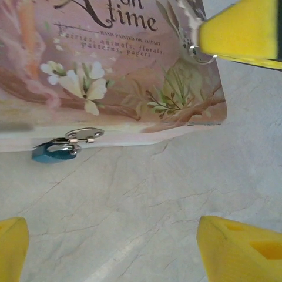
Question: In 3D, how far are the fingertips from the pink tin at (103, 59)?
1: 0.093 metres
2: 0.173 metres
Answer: 1

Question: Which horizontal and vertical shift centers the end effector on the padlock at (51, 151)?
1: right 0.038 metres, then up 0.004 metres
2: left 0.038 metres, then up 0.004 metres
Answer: 2

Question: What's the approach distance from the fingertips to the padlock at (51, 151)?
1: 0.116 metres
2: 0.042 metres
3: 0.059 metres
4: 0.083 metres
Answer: 3

